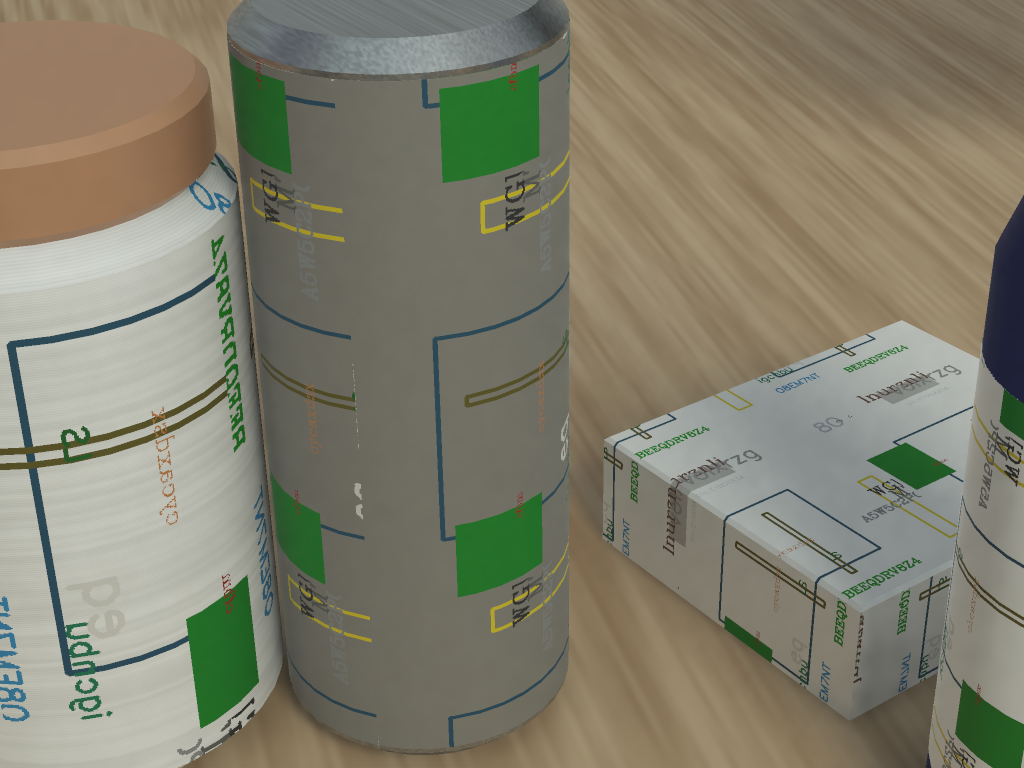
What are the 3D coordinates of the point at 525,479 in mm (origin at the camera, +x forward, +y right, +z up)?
(294, 2, -16)

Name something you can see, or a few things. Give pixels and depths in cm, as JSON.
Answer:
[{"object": "box", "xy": [811, 509], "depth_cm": 33.9}]

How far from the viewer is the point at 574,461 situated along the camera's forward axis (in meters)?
0.41

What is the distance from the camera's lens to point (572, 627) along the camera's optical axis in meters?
0.35

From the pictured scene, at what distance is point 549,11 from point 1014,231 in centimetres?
7.6

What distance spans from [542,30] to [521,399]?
2.35 inches

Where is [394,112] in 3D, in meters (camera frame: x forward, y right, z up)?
(0.254, -0.017, 0.039)

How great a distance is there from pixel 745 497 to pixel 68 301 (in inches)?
5.61

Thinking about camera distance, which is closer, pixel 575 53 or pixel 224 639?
pixel 224 639

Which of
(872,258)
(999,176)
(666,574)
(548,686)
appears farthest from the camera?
(999,176)

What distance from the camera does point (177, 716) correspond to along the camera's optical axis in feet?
0.99

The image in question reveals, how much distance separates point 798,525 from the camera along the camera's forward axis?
33.4cm

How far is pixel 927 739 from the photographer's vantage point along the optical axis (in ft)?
1.05

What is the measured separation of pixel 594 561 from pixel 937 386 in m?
0.08

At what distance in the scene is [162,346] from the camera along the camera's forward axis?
272 millimetres

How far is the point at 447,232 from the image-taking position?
26.4cm

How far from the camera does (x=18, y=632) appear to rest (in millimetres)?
286
